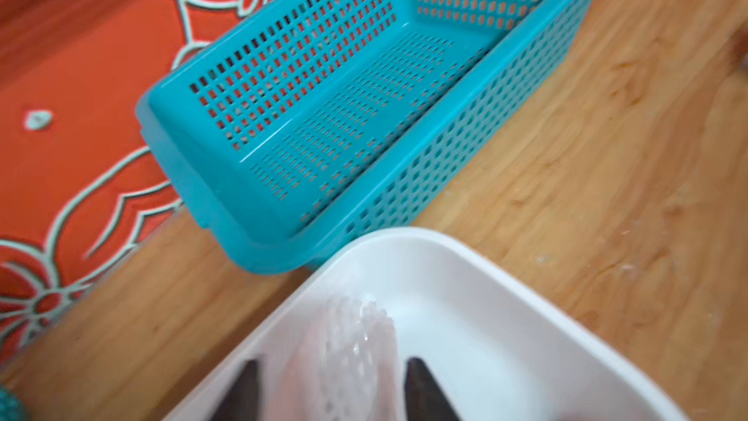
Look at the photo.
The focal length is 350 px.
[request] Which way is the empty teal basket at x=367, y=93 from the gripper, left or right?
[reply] right
